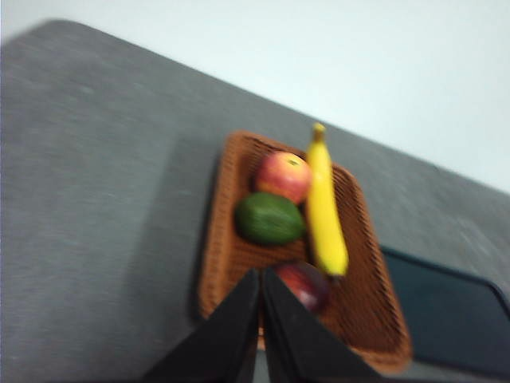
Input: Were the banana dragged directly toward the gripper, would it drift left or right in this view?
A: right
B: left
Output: B
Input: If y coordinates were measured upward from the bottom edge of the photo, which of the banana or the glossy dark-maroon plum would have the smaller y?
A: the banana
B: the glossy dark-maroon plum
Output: B
